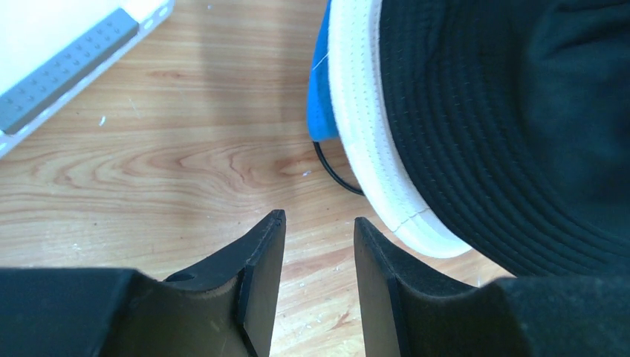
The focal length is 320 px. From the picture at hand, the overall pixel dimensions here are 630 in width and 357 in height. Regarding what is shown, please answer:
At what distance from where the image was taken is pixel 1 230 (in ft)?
0.644

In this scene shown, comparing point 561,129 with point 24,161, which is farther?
point 24,161

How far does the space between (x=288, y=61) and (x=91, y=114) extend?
16.5cm

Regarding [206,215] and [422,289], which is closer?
[422,289]

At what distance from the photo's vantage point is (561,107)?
0.122m

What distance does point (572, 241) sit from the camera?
0.483 ft

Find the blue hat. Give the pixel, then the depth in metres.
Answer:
[321,89], 0.184 metres

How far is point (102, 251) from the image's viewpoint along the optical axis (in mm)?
221

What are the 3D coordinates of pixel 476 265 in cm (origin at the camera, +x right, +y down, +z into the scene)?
(20.5, 11.0, 42.0)

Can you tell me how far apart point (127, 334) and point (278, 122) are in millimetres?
266

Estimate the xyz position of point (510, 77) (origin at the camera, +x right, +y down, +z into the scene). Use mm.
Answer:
(77, -42, 129)

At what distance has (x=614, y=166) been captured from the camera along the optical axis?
0.123 meters

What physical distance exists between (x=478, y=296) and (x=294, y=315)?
0.277 m

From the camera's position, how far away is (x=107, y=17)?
0.158 meters

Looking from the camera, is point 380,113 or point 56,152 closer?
point 380,113

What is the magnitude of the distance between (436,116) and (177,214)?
19.8 centimetres

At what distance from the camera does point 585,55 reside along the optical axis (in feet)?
0.372

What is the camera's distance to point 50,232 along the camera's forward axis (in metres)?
0.208
